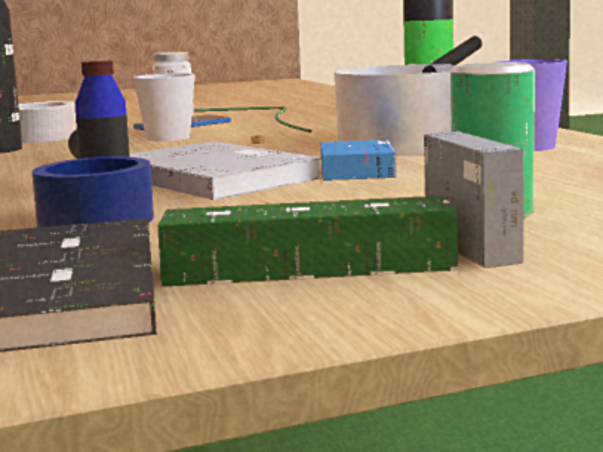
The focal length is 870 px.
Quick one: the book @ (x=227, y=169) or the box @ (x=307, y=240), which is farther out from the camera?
The book, by depth.
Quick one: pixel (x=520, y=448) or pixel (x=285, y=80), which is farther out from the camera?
Pixel (x=285, y=80), by depth.
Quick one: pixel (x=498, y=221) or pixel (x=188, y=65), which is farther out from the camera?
Pixel (x=188, y=65), by depth.
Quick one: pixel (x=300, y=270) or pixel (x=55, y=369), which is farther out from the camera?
Pixel (x=300, y=270), by depth.
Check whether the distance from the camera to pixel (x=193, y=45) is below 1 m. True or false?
false
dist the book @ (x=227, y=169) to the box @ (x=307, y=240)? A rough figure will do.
Roughly 0.30 m.
